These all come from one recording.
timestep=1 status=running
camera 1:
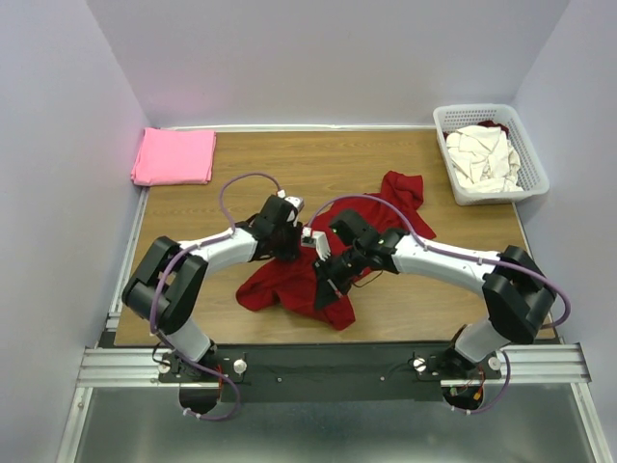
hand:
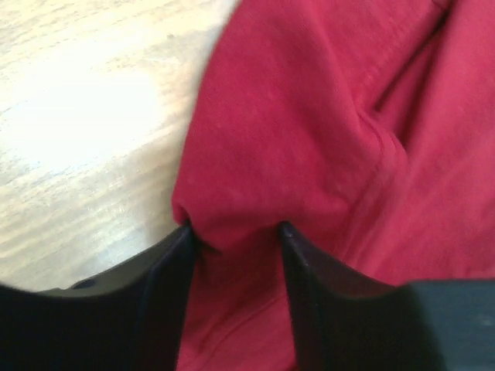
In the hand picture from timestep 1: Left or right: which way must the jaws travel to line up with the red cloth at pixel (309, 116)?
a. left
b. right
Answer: b
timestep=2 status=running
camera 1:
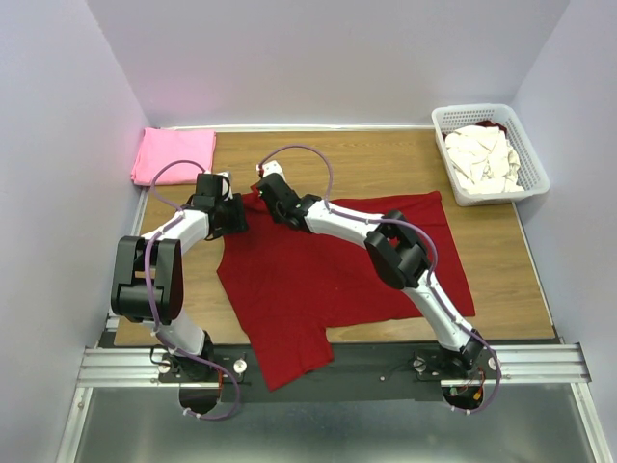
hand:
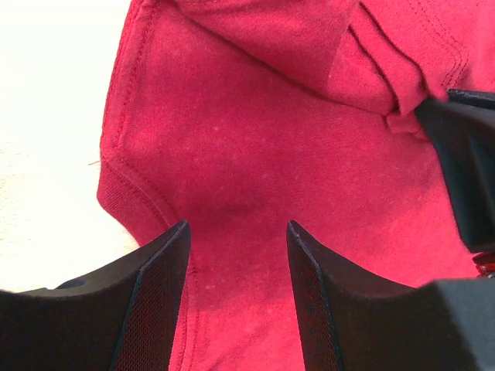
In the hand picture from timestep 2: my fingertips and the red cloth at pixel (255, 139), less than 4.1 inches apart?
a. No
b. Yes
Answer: b
